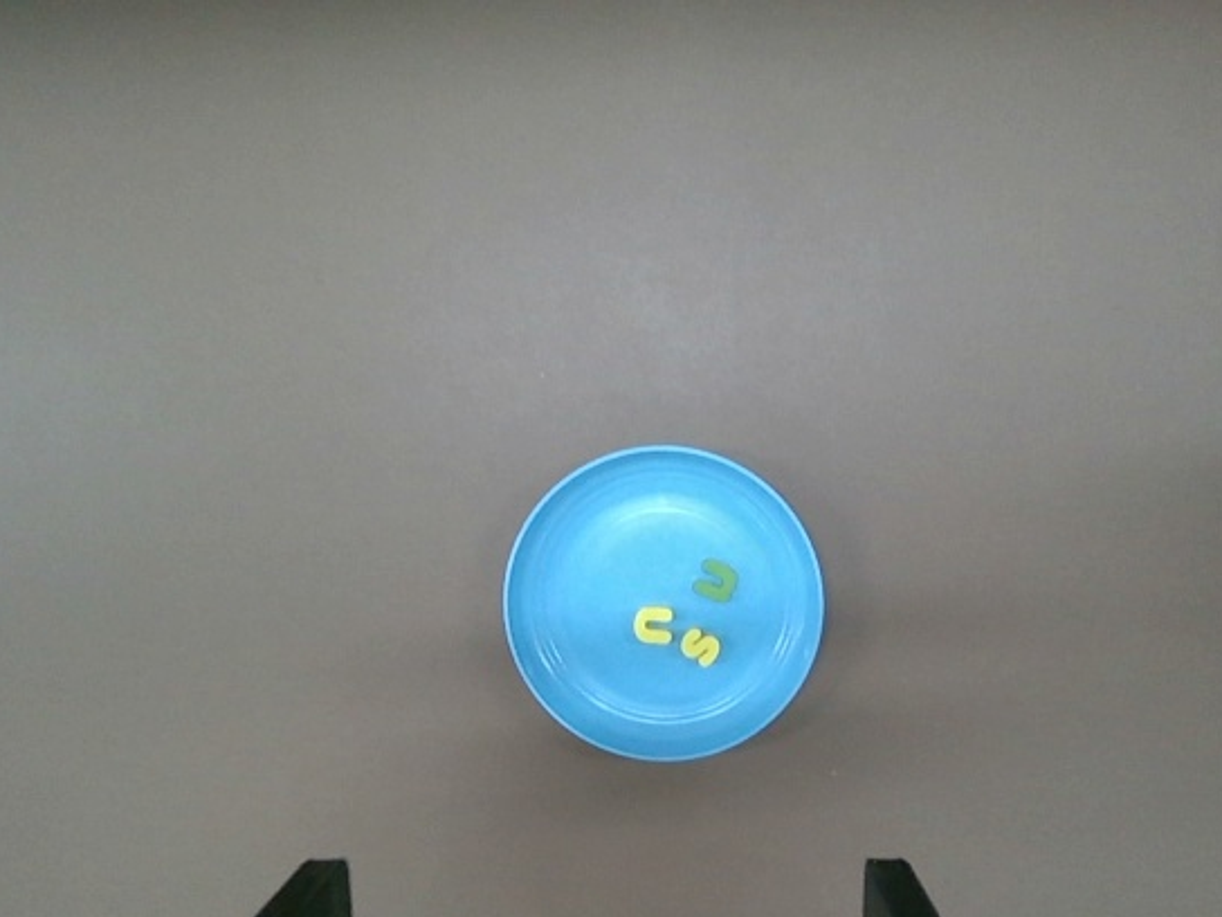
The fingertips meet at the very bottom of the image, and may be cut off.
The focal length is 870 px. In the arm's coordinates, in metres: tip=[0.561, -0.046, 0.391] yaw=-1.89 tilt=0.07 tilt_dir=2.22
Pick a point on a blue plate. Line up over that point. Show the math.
Blue plate: pixel (594, 677)
Going straight down, the gripper lands at: (675, 555)
Offset right in the picture ≈ -0.052 m
Offset up in the picture ≈ -0.078 m
Picture right, in the arm's axes = (cos(yaw), sin(yaw)) = (cos(-1.89), sin(-1.89)) = (-0.314, -0.949)
Picture up, in the arm's axes = (-sin(yaw), cos(yaw)) = (0.949, -0.314)
Move = offset right · picture right + offset up · picture up = -0.052 · (-0.314, -0.949) + (-0.078) · (0.949, -0.314) = (-0.058, 0.074) m
New position = tip + move = (0.561, -0.046) + (-0.058, 0.074) = (0.503, 0.028) m
Distance to move = √((-0.058)² + 0.074²) = 0.094 m
Lined up to begin with (within 0.02 m)? 0.094 ≥ 0.02, so no
